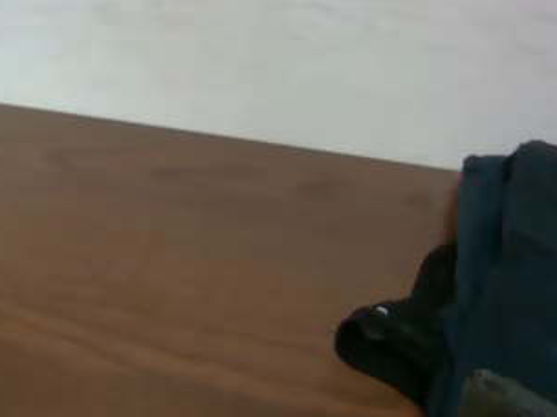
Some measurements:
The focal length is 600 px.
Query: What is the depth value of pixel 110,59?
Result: Somewhere near 59.1 cm.
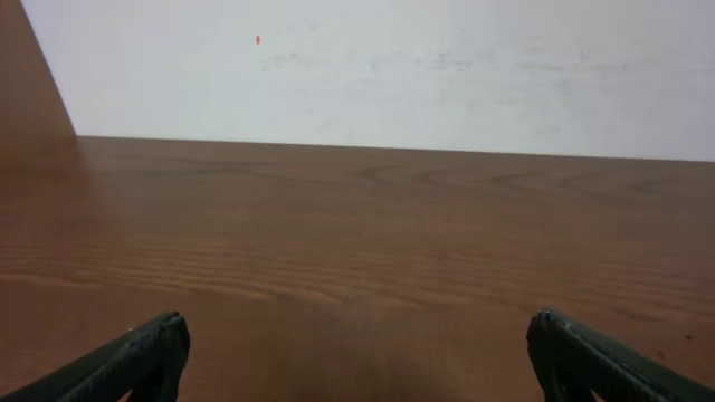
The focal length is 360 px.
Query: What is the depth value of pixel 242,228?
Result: Somewhere near 41.8 cm.
